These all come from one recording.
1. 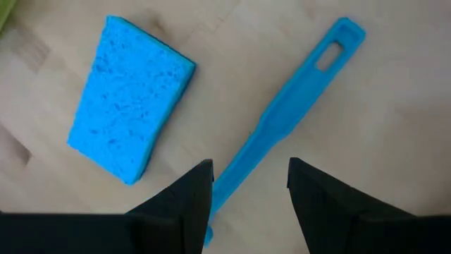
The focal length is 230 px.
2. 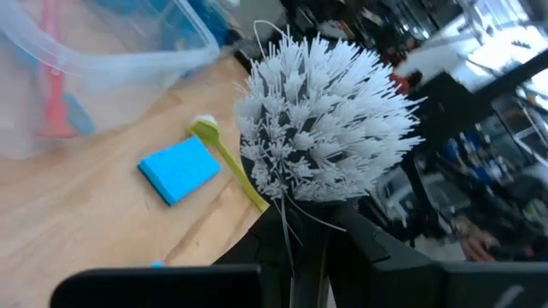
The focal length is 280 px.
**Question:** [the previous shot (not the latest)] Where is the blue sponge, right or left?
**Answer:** Left

